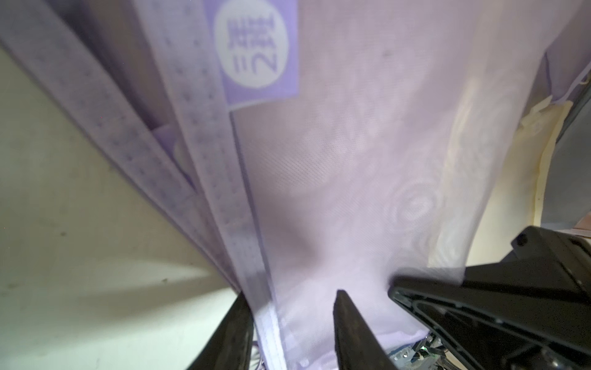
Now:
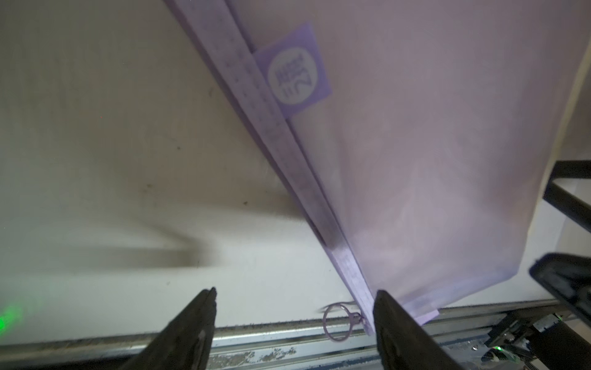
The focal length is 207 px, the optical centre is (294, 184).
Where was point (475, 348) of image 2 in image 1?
[405, 355]
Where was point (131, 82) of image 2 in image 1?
out of view
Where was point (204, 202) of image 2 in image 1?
[108, 288]
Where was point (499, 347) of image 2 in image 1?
[422, 347]
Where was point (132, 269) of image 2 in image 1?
out of view
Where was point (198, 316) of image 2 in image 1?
on the gripper
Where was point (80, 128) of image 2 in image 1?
out of view
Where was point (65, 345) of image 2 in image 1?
out of view
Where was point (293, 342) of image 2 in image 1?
out of view
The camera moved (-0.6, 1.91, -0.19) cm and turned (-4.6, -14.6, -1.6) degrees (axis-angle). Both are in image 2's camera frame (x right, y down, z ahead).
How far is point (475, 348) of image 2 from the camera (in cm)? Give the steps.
Same point in image 1: (405, 355)
Lens distortion: small, but non-square pixels can throw off triangulation
Depth by eye ≈ 29.1 cm
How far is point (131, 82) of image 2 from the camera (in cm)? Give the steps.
Same point in image 1: out of view, so can't triangulate
Depth by eye ≈ 6.8 cm
